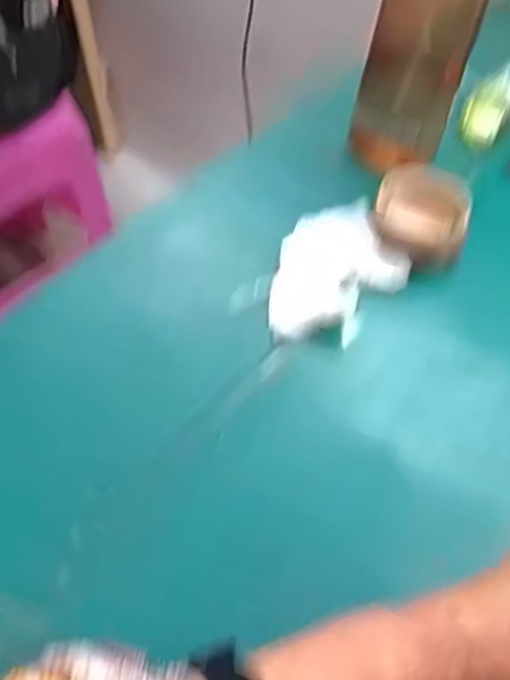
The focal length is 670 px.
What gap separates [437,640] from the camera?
287 millimetres

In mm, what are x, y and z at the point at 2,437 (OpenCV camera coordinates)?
(-144, 56, 380)

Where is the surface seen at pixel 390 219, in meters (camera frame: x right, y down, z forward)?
(0.101, -0.089, 0.512)

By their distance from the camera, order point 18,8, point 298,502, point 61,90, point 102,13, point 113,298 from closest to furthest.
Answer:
point 298,502 → point 113,298 → point 18,8 → point 61,90 → point 102,13

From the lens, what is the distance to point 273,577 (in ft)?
1.156

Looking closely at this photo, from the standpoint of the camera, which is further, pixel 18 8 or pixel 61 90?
pixel 61 90

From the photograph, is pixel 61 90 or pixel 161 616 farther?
pixel 61 90

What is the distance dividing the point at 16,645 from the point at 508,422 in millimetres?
316

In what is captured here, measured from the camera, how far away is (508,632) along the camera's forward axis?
28.3 centimetres

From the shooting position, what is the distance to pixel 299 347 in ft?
1.495

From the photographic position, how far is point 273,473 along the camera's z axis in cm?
39.2

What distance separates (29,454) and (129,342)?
93 mm

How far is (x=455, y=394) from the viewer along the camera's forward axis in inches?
17.57

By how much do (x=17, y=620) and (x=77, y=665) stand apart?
0.250 feet

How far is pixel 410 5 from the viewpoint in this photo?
1.641 feet

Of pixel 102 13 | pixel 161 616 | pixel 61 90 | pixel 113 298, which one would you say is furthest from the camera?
pixel 102 13

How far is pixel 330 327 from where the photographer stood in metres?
0.470

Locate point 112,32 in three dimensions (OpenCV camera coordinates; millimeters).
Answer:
(-274, -585, 1321)

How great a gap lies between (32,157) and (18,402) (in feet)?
2.121

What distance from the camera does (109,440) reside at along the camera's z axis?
0.384 m

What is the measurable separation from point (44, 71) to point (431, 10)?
55.4cm

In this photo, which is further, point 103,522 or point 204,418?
point 204,418

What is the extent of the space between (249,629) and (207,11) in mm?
1055
